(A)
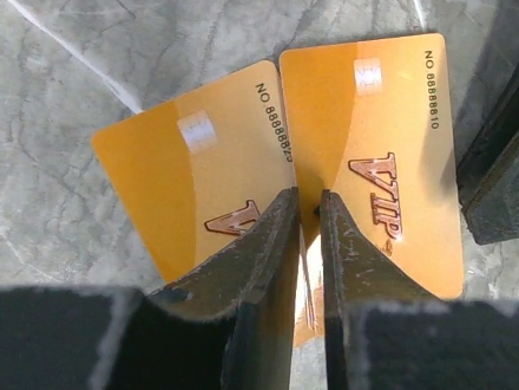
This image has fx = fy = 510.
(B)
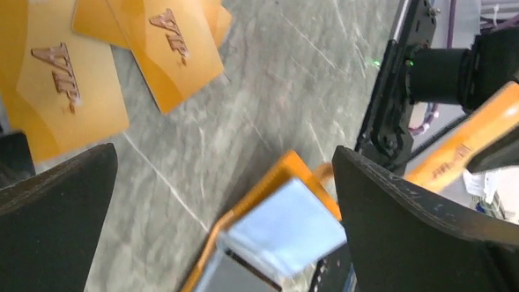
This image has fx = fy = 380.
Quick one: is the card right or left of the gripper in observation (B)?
left
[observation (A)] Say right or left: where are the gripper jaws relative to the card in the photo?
left
